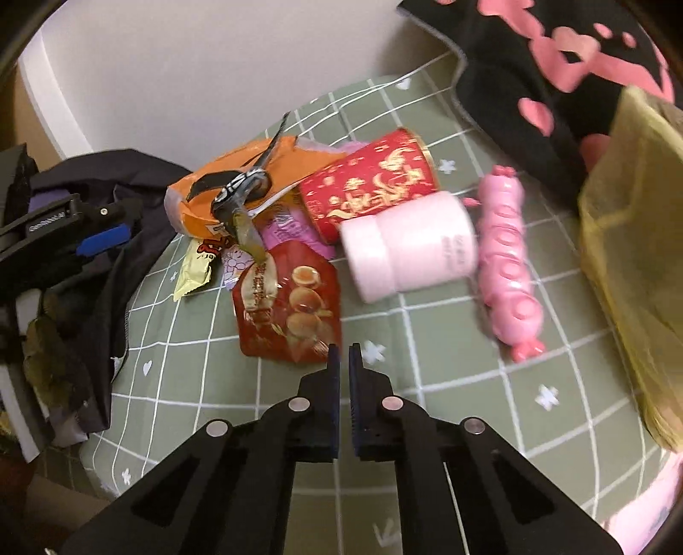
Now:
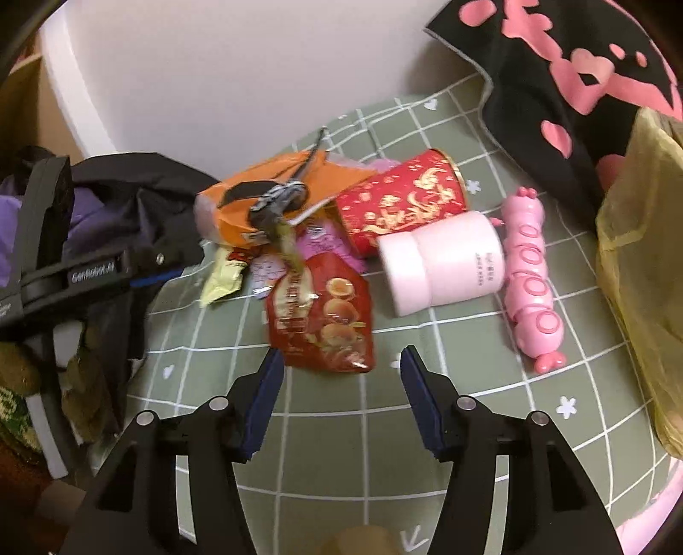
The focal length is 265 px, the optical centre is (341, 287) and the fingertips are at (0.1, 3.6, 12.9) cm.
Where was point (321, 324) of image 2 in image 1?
[286, 315]
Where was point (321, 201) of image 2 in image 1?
[285, 188]
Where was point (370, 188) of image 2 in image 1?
[334, 172]
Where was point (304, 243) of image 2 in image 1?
[271, 231]
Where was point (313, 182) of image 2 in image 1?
[278, 169]
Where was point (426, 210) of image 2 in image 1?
[393, 192]
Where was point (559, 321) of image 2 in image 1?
[538, 306]
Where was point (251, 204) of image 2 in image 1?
[215, 195]
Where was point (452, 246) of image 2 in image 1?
[418, 228]
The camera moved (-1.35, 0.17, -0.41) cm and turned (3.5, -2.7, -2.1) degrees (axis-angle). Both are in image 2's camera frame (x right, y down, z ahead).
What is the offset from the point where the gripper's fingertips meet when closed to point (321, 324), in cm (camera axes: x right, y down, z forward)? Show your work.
Match in image 1: (286, 315)
Lens distortion: small
Corrected for the turn = (286, 315) rotated by (-3.5, 2.7, 2.1) degrees = (297, 329)
Shift in x = 297 - 321 = -24 px
Pixels from centre = 297 - 341 = -44 px
Depth = (focal length * move right - pixels from centre * move ahead) / shift = (265 * (-1.35) - (-44) * (-0.41)) / (-24) = (-357.75 - 18.04) / (-24) = -375.79 / (-24) = 15.7 cm
Right of the camera = (x - centre x) * depth / focal length = (321 - 341) * 15.7 / 265 = -1.2 cm
Down from the camera = (y - centre y) * depth / focal length = (324 - 287) * 15.7 / 265 = 2.2 cm
Offset = (right, down, depth) - fingertips = (-1.2, 2.2, 15.7) - (0.1, 3.6, 12.9) = (-1.3, -1.4, 2.8) cm
Between the fingers? no
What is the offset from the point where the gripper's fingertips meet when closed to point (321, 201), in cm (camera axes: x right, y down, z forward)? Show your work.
Match in image 1: (285, 188)
Lens distortion: too large to triangulate
Depth: about 17.6 cm
Right of the camera: about -1.4 cm
Down from the camera: about -5.9 cm
Offset = (right, down, depth) - fingertips = (-1.4, -5.9, 17.6) - (0.1, 3.6, 12.9) = (-1.5, -9.5, 4.7) cm
Between the fingers? no
